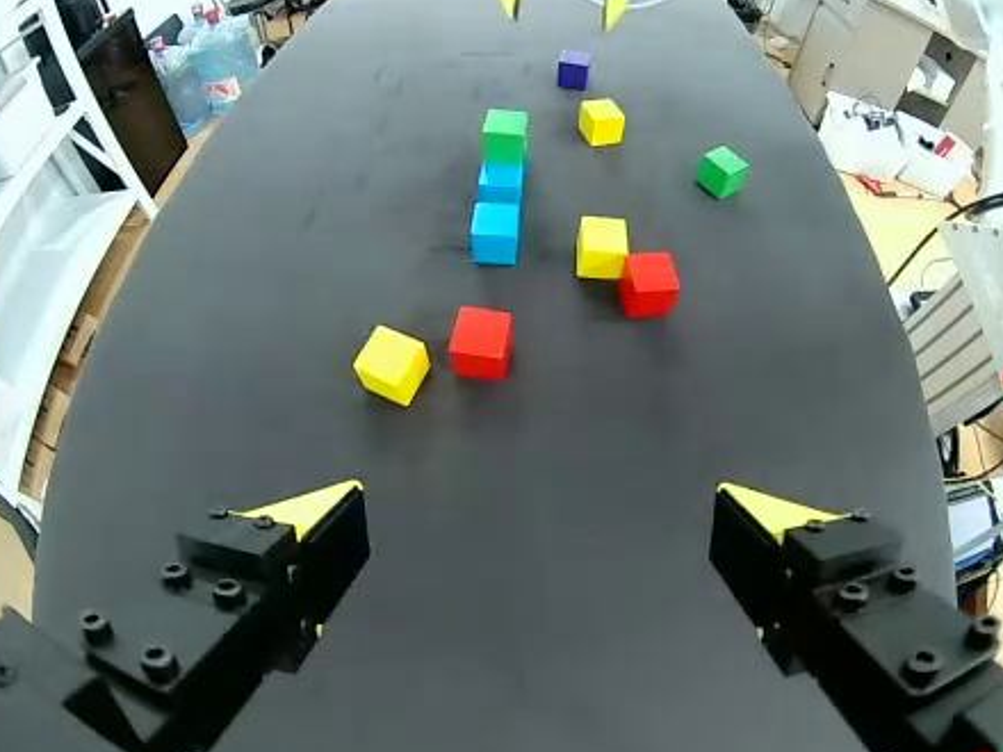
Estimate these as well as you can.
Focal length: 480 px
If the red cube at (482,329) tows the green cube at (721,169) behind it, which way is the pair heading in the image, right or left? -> Left
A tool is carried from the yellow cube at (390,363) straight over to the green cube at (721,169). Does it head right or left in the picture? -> Right
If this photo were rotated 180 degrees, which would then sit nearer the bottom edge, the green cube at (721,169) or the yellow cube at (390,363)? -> The green cube
